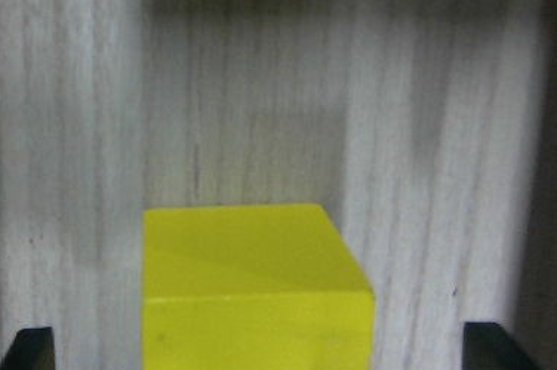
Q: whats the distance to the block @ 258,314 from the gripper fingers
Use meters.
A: ~0.015 m
